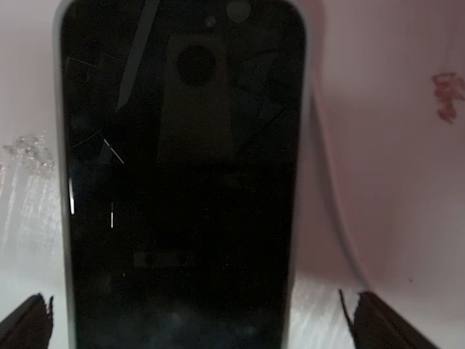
Up or down from the gripper's aim in the wrist cam: how far to the phone at (181,71)? -> up 6.0 cm
how far is the phone at (181,71) in front of gripper along the direction its pointing -> 3.2 cm
lateral delta fingertips to the phone at (181,71) -> left 0.5 cm
